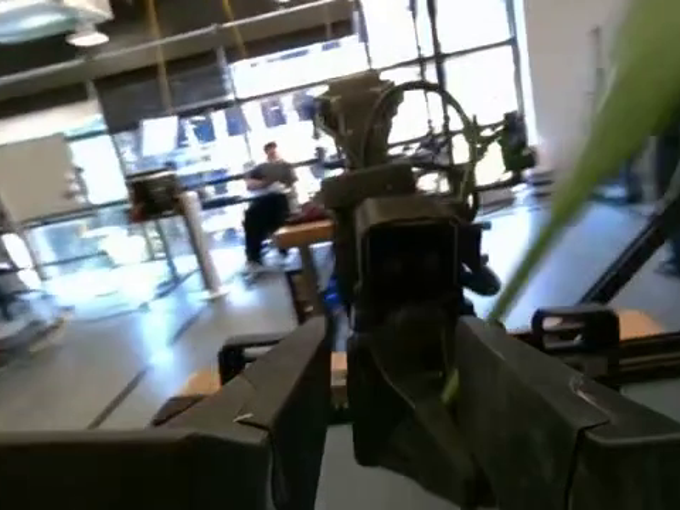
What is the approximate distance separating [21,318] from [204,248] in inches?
67.31

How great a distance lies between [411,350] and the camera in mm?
190

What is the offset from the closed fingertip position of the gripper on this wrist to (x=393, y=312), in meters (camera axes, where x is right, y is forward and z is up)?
(0.011, 0.096, -0.006)

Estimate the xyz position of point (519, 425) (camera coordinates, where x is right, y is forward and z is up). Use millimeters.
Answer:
(29, 73, -28)

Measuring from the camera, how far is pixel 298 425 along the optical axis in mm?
70

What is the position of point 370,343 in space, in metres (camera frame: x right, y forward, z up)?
(0.013, 0.193, -0.037)

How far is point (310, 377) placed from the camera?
78mm

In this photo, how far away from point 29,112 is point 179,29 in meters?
1.760

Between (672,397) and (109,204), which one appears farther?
(109,204)

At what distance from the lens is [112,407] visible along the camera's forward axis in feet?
8.138

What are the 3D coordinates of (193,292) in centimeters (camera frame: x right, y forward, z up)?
(-131.2, 414.6, -33.9)

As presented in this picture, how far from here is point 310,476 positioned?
0.081 m

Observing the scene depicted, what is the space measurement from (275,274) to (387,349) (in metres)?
3.981

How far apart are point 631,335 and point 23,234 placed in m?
5.443

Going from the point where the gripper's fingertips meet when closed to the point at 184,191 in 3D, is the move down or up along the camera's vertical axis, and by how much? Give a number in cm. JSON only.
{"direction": "up", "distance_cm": 52.0}

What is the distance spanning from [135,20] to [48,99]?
1.193 meters

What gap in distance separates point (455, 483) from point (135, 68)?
4.990 meters

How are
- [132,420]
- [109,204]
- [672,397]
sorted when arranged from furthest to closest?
[109,204] → [132,420] → [672,397]

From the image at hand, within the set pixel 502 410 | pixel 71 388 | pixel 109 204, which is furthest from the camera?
pixel 109 204

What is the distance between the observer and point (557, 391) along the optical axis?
0.067 meters

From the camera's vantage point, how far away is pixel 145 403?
2458mm

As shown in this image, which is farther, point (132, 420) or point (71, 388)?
point (71, 388)

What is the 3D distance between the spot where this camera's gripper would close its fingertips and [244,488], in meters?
0.065

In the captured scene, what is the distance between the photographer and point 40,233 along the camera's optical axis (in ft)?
15.438

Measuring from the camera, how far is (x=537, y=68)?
4249mm

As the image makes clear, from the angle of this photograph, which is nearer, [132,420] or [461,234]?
[461,234]

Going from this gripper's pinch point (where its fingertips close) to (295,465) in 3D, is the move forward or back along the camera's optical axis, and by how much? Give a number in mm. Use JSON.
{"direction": "back", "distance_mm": 40}
